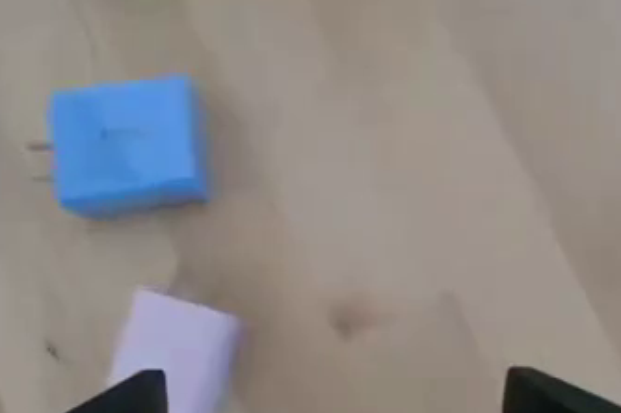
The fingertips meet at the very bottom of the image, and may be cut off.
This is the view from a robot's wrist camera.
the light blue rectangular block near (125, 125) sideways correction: left by 7.2 cm
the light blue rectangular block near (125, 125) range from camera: 22.8 cm
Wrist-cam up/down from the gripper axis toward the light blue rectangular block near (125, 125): up
